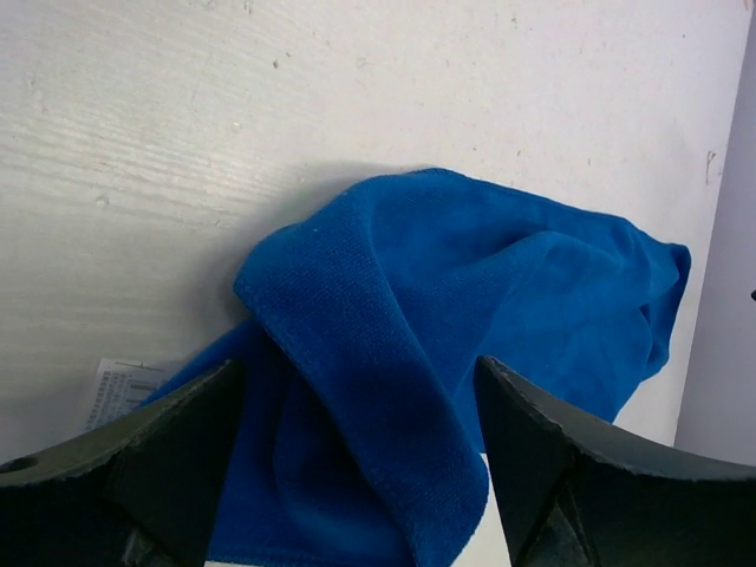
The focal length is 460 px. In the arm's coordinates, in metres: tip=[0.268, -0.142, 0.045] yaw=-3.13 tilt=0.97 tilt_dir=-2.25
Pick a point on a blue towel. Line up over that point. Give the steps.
Blue towel: at (427, 271)
Going straight down, the gripper lands at: (360, 363)
Gap right in the image ≈ 0.059 m
Gap up in the image ≈ 0.022 m
Image right, in the arm's axes = (cos(yaw), sin(yaw)) = (cos(-3.13), sin(-3.13)) = (-1.000, -0.012)
Image up, in the arm's axes = (-sin(yaw), cos(yaw)) = (0.012, -1.000)
Move = gap right × image right + gap up × image up = 0.059 × (-1.000, -0.012) + 0.022 × (0.012, -1.000) = (-0.059, -0.023) m
Goal = tip + move = (0.268, -0.142) + (-0.059, -0.023) = (0.209, -0.165) m
Length of the move = √((-0.059)² + (-0.023)²) = 0.063 m
Lined up to begin with (within 0.02 m)? 0.063 ≥ 0.02, so no
